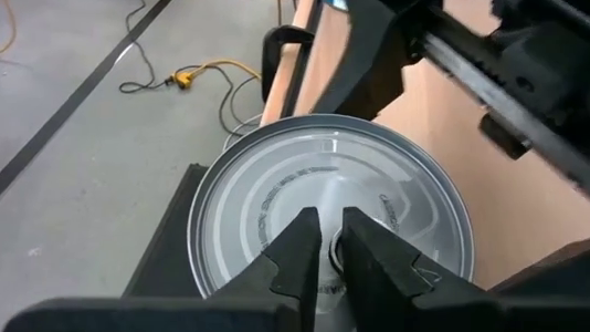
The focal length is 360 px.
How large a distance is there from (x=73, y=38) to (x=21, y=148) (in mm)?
752

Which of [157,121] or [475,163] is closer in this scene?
[475,163]

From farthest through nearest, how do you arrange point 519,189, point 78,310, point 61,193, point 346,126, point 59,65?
1. point 59,65
2. point 61,193
3. point 519,189
4. point 346,126
5. point 78,310

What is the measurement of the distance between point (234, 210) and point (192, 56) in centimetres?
188.1

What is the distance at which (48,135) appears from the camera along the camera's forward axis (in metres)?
1.476

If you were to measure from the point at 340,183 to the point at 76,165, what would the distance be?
155.0 cm

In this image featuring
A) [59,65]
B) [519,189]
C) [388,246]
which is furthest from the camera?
[59,65]

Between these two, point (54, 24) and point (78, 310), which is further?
point (54, 24)

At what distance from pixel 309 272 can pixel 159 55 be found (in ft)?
6.476

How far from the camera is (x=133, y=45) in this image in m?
1.858

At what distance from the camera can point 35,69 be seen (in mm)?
1707

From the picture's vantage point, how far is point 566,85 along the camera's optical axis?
4.49 inches

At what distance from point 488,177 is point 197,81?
168.9cm

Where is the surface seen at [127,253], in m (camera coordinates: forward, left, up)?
(1.205, 0.562, -0.295)

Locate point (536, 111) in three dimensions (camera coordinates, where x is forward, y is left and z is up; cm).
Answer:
(12.2, -8.4, 1.9)

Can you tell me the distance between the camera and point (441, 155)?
203 millimetres

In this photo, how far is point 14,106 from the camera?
1.559 m

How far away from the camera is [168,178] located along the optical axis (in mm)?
1389

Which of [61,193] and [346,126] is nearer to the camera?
[346,126]

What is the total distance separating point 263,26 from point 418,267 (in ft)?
6.973

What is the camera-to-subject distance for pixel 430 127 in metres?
0.215

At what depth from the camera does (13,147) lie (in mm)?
1430

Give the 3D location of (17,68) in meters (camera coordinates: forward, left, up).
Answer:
(1.703, 1.336, 0.470)
